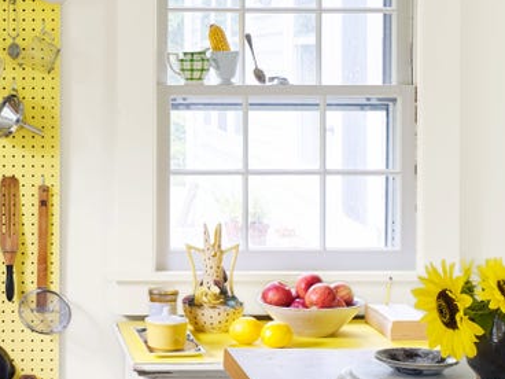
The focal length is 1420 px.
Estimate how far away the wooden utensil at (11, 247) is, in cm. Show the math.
Edges: (10, 176), (10, 301)
Physical size: about 38.0 cm
Size in the image = 301 - 176 = 125 px
Depth = focal length * physical size / size in the image = 1420 * 38.0 / 125 = 431.7 cm
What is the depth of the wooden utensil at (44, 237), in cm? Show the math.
Edges: (45, 184), (42, 290)
Physical size: about 32.1 cm
Size in the image = sqrt((45 - 42)^2 + (290 - 184)^2) = 106 px
Depth = focal length * physical size / size in the image = 1420 * 32.1 / 106 = 430.0 cm
